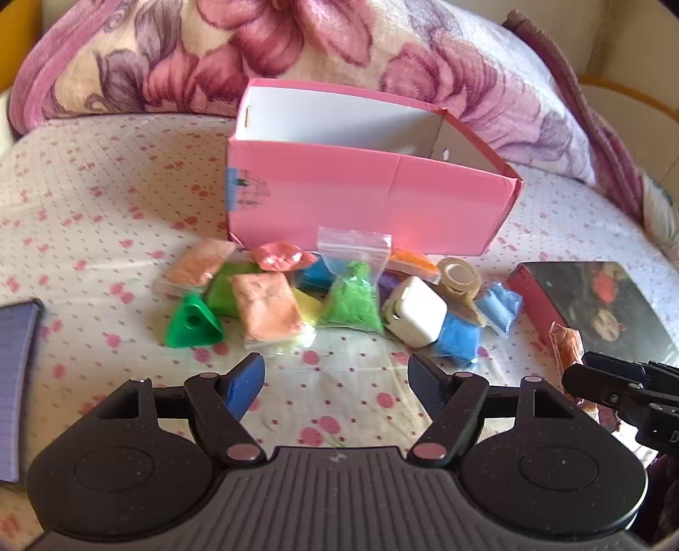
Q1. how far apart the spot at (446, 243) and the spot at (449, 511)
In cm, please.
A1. around 30.6 cm

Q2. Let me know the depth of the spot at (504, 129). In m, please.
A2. around 0.527 m

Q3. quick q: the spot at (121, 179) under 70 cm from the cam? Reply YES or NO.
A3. YES

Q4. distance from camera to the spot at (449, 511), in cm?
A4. around 4.0 cm

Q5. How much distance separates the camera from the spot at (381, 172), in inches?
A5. around 9.5 in

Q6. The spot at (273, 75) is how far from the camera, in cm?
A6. around 44.4 cm

